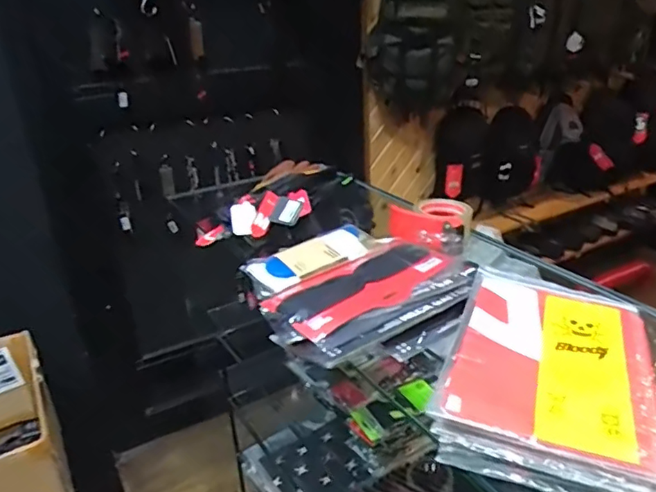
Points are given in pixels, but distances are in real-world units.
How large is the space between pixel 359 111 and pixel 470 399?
1.541 m

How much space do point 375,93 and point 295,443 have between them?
3.824ft

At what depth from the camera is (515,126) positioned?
2207 millimetres

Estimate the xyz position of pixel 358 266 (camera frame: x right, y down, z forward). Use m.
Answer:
(0.043, 0.029, 0.782)

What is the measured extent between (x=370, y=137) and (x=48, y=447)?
1.372 meters

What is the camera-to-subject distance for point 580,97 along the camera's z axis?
2431 mm

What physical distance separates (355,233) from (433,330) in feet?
0.841

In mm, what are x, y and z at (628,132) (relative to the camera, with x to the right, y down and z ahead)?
(1381, -523, 2491)

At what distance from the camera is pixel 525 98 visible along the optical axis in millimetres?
2233

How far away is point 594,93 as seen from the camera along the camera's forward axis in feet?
7.977

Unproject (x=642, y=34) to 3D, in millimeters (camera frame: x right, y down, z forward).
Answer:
(1311, -882, 2259)

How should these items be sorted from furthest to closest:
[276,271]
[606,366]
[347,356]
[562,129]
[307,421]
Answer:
[562,129], [307,421], [276,271], [347,356], [606,366]

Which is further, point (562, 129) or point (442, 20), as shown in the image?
point (562, 129)

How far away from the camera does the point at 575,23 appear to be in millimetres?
2066

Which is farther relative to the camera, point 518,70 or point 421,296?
point 518,70

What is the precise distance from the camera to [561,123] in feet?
7.563

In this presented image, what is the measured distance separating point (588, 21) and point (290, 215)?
5.913 ft

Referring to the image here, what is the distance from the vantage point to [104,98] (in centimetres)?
145.7

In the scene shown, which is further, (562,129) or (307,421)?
(562,129)

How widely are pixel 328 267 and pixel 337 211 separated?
202 millimetres

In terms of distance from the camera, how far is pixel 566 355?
0.590 meters

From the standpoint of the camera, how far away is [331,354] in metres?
0.640

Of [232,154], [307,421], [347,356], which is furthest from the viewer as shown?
[232,154]
